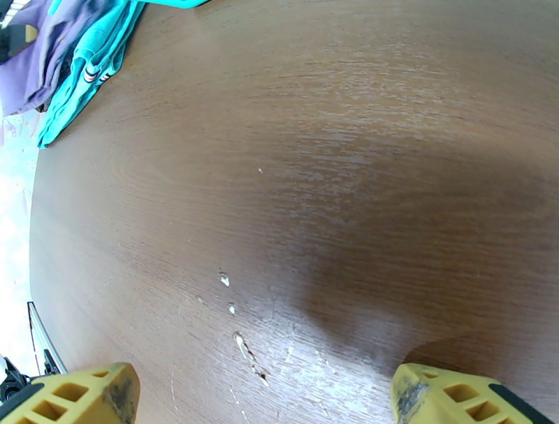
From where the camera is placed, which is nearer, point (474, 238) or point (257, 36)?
point (474, 238)

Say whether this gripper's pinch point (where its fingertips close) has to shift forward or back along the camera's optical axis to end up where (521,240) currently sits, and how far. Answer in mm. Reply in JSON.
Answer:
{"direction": "back", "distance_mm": 21}

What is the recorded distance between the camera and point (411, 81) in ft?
0.294

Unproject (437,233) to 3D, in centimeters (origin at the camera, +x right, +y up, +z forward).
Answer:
(5.4, 0.0, 8.7)

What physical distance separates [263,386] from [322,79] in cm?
14.0

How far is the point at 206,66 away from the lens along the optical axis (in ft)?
0.490

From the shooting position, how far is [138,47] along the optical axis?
20.5 centimetres

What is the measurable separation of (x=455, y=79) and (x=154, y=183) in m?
0.171

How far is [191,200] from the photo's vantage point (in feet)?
0.494

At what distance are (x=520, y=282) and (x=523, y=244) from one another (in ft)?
0.041

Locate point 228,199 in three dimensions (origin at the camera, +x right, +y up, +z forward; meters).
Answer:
(-0.021, 0.015, 0.136)

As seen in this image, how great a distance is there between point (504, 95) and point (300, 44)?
9.2cm

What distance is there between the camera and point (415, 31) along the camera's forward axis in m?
0.086

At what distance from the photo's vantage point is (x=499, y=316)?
0.073m

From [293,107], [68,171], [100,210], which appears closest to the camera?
[293,107]

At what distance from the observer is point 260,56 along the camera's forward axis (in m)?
0.128

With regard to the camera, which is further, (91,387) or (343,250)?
(343,250)

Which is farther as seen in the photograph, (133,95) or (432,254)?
(133,95)

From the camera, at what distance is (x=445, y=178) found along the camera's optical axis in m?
0.085

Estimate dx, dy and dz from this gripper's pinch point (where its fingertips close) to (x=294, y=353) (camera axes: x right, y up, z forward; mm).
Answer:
(6, -2, 26)

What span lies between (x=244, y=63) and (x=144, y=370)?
8.28 inches

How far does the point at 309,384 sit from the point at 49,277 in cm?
43.1

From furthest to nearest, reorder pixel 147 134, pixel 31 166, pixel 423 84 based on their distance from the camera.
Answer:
pixel 31 166
pixel 147 134
pixel 423 84

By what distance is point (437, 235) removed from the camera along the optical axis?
0.285 ft

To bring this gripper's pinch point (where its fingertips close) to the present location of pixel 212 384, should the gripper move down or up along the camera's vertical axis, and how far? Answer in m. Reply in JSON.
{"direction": "down", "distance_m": 0.034}

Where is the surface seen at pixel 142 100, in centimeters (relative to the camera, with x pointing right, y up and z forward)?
(-10.0, 9.9, 18.8)

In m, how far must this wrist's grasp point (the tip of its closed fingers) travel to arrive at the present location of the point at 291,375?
0.030
